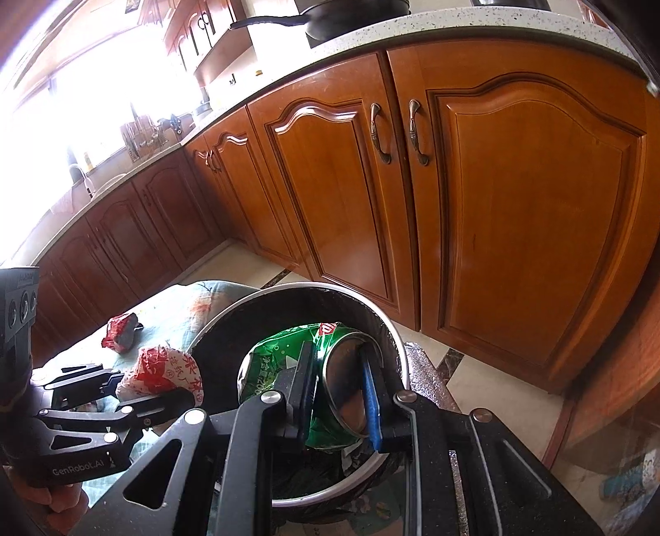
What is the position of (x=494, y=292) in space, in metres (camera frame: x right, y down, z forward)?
(0.322, 0.019, 0.439)

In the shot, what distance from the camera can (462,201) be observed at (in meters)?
0.378

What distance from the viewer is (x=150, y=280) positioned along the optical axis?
1268 millimetres

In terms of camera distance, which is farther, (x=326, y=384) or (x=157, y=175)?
(x=157, y=175)

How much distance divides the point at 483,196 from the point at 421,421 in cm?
39.5

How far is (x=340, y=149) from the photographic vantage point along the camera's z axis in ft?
1.551

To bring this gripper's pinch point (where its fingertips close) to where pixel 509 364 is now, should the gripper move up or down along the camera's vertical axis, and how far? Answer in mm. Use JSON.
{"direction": "down", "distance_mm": 167}

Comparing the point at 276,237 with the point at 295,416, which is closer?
the point at 295,416

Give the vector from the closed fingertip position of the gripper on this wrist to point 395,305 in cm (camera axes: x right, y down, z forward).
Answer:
(17.2, 2.5, 57.5)

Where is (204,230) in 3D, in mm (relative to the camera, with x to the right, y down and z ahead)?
(-799, -329, 1409)

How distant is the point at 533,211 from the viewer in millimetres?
292

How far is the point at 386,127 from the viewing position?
36.7 cm

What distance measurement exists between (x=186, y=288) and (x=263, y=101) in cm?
49.2

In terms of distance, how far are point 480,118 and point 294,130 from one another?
1.363 ft

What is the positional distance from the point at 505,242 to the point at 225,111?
0.851 metres

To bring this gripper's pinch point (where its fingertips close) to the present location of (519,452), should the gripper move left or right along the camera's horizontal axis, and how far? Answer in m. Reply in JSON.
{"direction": "right", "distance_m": 0.053}

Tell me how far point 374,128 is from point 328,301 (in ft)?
1.018

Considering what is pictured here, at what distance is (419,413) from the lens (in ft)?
0.227

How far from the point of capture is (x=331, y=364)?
10.3 cm

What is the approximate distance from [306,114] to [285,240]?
0.529 meters

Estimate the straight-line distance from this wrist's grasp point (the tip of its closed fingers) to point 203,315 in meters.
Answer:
0.256

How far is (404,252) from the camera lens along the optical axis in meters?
0.548

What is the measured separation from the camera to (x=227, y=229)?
1.380 m

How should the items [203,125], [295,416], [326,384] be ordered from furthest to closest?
[203,125] → [326,384] → [295,416]

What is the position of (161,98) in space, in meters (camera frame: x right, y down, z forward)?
(-1.335, -1.432, 1.223)

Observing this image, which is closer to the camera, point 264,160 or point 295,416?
point 295,416

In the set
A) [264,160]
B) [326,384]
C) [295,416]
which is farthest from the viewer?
[264,160]
